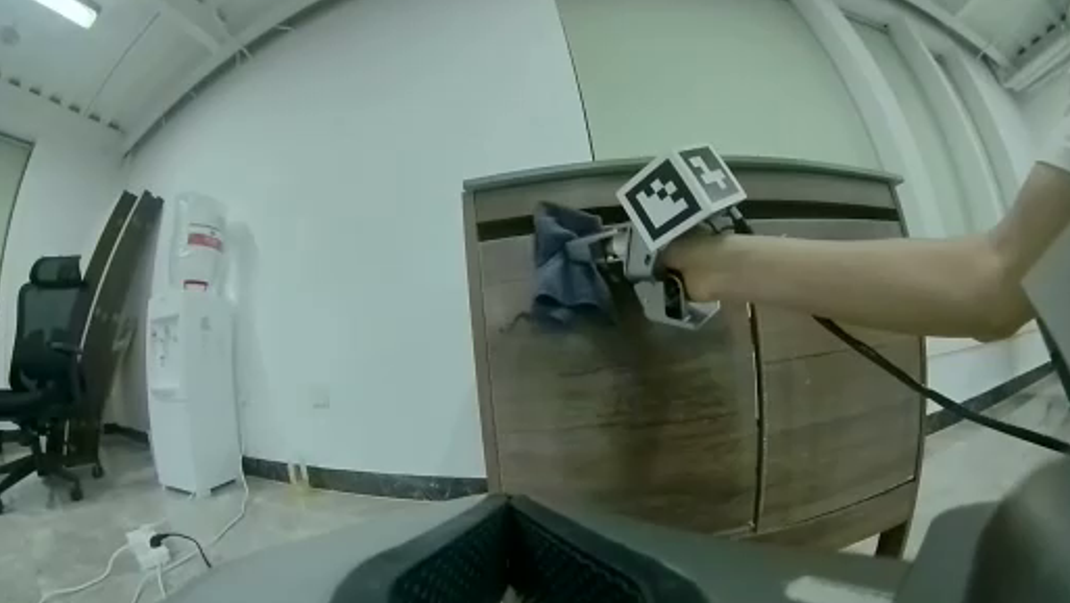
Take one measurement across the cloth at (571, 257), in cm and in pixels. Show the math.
Physical span ≈ 13.3 cm
Edges: (571, 209), (571, 316)
Span in the image = 316 − 209 = 107 px
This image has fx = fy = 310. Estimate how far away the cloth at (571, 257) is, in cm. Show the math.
Depth = focal length × physical span / span in the image = 310 × 13.3 / 107 = 38.5 cm
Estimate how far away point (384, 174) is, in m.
1.058
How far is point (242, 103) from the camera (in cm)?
128.7
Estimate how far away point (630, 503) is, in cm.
37.7
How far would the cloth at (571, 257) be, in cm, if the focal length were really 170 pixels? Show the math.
Depth = focal length × physical span / span in the image = 170 × 13.3 / 107 = 21.1 cm
